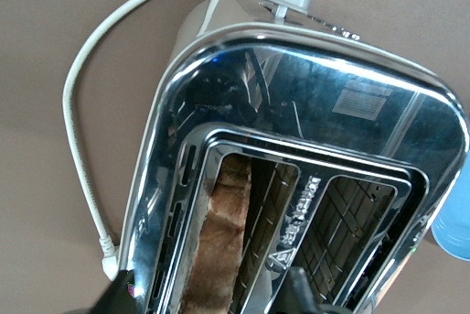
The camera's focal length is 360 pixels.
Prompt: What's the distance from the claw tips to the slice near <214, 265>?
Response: The gap is 31mm.

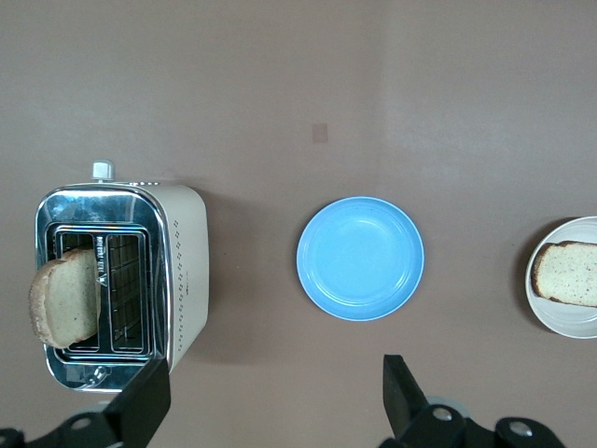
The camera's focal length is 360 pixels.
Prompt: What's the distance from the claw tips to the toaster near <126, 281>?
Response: The gap is 338mm.

